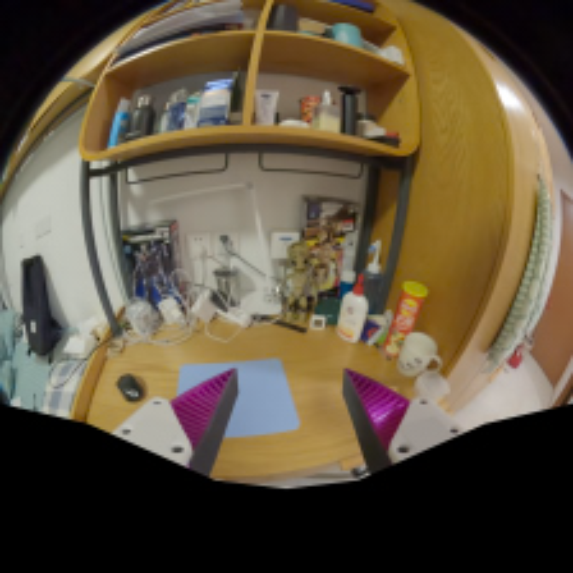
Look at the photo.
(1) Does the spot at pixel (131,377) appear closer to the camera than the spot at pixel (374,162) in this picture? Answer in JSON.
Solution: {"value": true}
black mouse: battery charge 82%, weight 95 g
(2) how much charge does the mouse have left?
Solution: 82%
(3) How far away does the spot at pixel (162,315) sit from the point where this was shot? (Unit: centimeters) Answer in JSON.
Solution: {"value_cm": 67.9}
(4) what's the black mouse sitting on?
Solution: the wooden desk
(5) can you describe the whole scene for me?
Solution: it's a wooden desk in a room, with tangled white cables, bottles, a mug and other small items along the back and a black mouse and blue mat nearer the front. above it are wooden shelves holding bottles and other bits. two gripper fingers with purple ridged insides poke in at the bottom, and a tall wooden panel stands on the right.
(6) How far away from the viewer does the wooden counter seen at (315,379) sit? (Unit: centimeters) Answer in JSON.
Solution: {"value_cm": 50.8}
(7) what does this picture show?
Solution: a fisheye view of a cluttered wooden desk with shelves above it, and two purple-lined gripper fingers reaching in from the bottom.
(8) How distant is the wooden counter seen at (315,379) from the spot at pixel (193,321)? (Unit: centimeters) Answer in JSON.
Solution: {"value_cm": 42.9}
